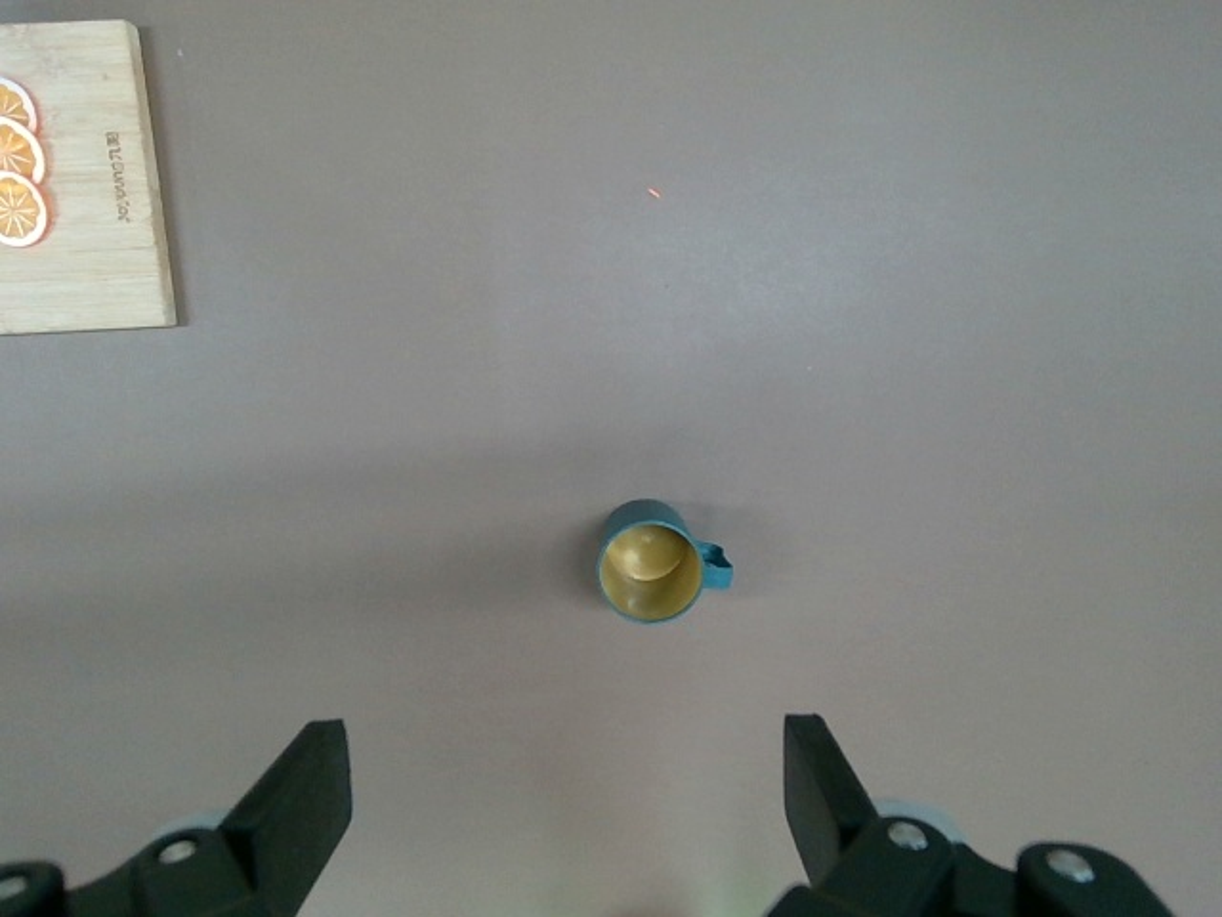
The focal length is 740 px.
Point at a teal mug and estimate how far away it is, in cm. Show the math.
Pixel: (655, 568)
Endpoints: (624, 504), (685, 610)
Apparent span = √((685 - 624)² + (610 - 504)²) = 122 px
True span ≈ 10.6 cm
Depth = focal length · true span / apparent span = 740 · 10.6 / 122 = 64.3 cm
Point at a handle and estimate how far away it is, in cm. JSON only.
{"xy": [718, 572], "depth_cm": 58.2}
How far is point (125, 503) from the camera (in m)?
0.659
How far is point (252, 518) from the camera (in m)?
0.659
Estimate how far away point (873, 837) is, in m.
0.106
